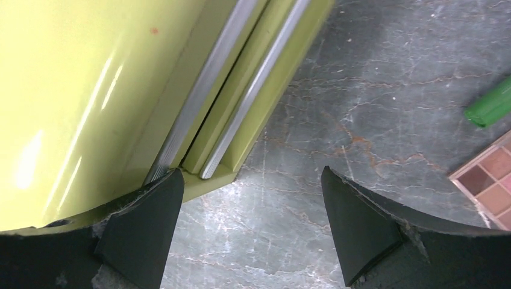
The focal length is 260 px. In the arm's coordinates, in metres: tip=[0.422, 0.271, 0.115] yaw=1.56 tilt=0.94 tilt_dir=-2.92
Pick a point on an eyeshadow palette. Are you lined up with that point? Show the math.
Eyeshadow palette: at (481, 177)
Spot straight below the gripper: (284, 164)
Offset right in the image ~ 0.152 m
Offset up in the image ~ -0.006 m
Image right, in the arm's axes = (cos(yaw), sin(yaw)) = (cos(1.56), sin(1.56)) = (0.011, 1.000)
Image up, in the arm's axes = (-sin(yaw), cos(yaw)) = (-1.000, 0.011)
Move = offset right * image right + offset up * image up = 0.152 * (0.011, 1.000) + (-0.006) * (-1.000, 0.011) = (0.008, 0.152) m
Goal = tip + move = (0.422, 0.271) + (0.008, 0.152) = (0.430, 0.423) m
Length of the move = sqrt(0.008**2 + 0.152**2) = 0.152 m
Lined up (within 0.02 m)? 0.152 >= 0.02, so no
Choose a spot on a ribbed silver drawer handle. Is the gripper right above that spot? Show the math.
Ribbed silver drawer handle: at (197, 96)
Spot straight below the gripper: (284, 164)
Offset right in the image ~ -0.015 m
Offset up in the image ~ 0.039 m
Image right, in the arm's axes = (cos(yaw), sin(yaw)) = (cos(1.56), sin(1.56)) = (0.011, 1.000)
Image up, in the arm's axes = (-sin(yaw), cos(yaw)) = (-1.000, 0.011)
Move = offset right * image right + offset up * image up = -0.015 * (0.011, 1.000) + 0.039 * (-1.000, 0.011) = (-0.039, -0.015) m
Goal = tip + move = (0.422, 0.271) + (-0.039, -0.015) = (0.383, 0.256) m
Length of the move = sqrt((-0.039)**2 + (-0.015)**2) = 0.042 m
Lined up (within 0.02 m)? 0.042 >= 0.02, so no
